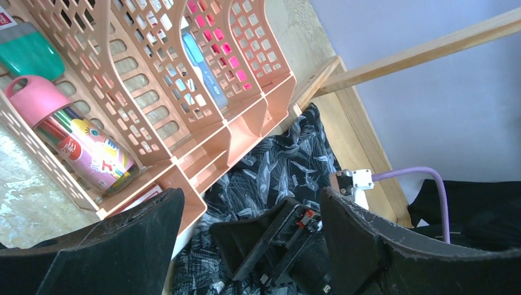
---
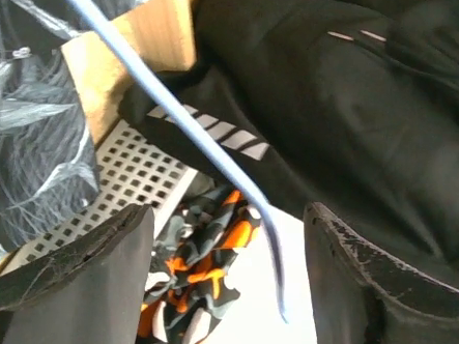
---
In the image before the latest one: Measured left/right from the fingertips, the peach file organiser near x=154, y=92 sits 140 millimetres to the left.
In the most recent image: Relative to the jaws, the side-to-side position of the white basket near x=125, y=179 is 103 millimetres to the left.
